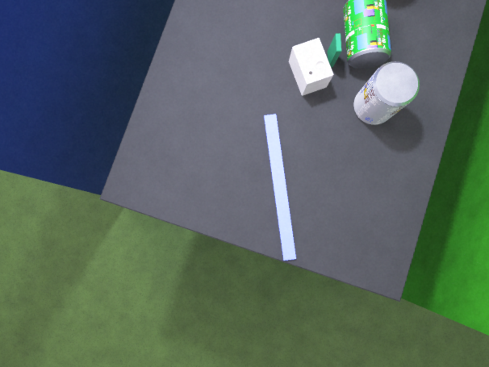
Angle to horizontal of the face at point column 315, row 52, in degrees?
0°
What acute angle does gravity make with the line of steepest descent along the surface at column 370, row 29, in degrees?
80°
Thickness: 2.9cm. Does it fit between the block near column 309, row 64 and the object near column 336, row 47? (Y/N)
N
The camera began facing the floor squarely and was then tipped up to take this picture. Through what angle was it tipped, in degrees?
7°
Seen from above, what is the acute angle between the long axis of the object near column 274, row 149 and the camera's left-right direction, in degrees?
83°
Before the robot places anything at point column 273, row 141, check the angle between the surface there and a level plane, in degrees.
0°
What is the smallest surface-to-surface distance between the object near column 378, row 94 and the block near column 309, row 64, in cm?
5.6cm
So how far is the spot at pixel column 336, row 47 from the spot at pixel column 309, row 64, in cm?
5.3cm
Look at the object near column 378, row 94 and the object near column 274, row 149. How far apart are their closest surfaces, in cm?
14.5cm
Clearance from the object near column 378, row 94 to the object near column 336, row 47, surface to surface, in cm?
6.8cm
